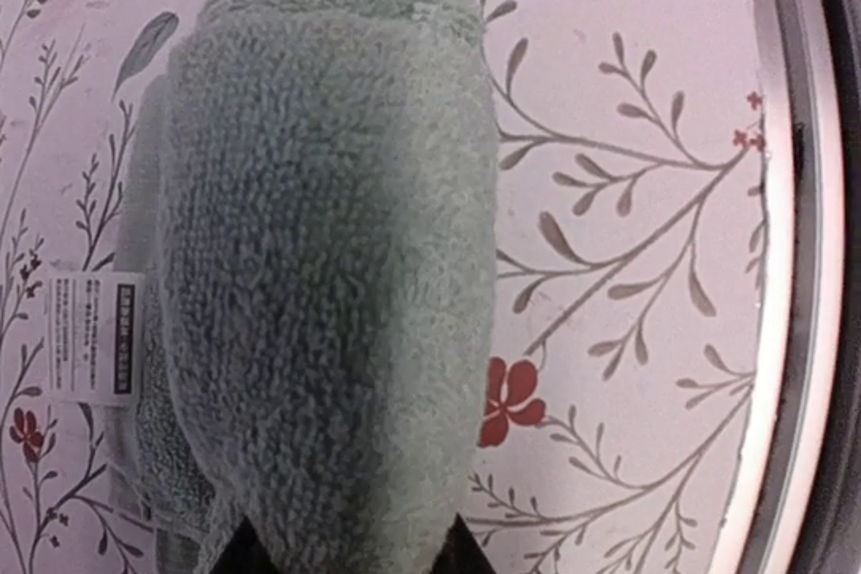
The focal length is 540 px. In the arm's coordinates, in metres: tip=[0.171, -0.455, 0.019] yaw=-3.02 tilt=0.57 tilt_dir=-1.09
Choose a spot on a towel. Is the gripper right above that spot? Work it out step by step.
Towel: at (329, 150)
Spot straight below the gripper: (353, 519)
Offset right in the image: about 0.004 m
Offset up in the image: about 0.060 m
Image right, in the arm's axes = (cos(yaw), sin(yaw)) = (cos(-3.02), sin(-3.02)) = (-0.993, -0.121)
Image up, in the arm's axes = (-sin(yaw), cos(yaw)) = (0.121, -0.993)
Move = offset right * image right + offset up * image up = 0.004 * (-0.993, -0.121) + 0.060 * (0.121, -0.993) = (0.003, -0.060) m
New position = tip + move = (0.171, -0.455) + (0.003, -0.060) = (0.174, -0.515) m
Length of the move = sqrt(0.003^2 + (-0.060)^2) = 0.060 m
Lined up (within 0.02 m)? 0.060 >= 0.02, so no
